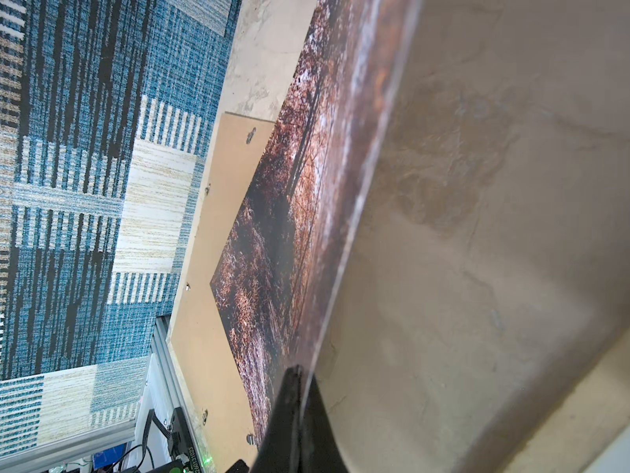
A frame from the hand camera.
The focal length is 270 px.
What depth would a depth sensor at the camera report for point (453, 222)? I need it in centimeters.
16.4

distance from point (444, 190) to point (453, 261)? I need it in centimeters.
4.1

i need the depth for point (376, 258)
I need it in centimeters.
19.9

From point (286, 46), how far is point (563, 108)? I need it in centimeters.
27.6

How far is point (444, 190) from me, looking through this camera? I need it in centimeters.
16.8

